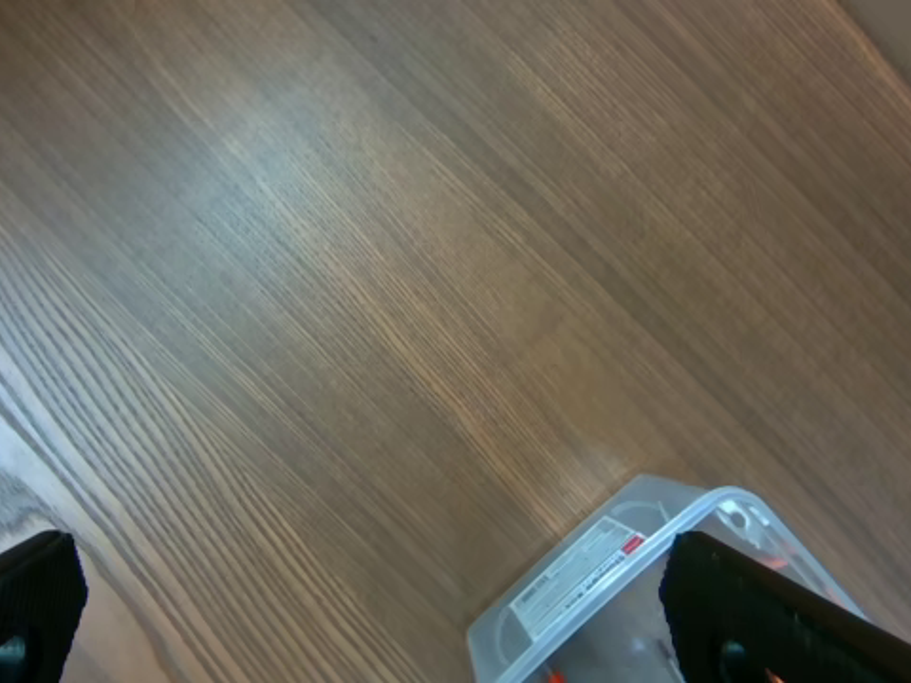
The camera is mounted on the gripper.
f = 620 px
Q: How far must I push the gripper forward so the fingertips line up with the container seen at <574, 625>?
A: 13.8 cm
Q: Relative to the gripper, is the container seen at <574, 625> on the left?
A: no
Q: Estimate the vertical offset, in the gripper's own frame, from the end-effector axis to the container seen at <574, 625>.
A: down 18.4 cm
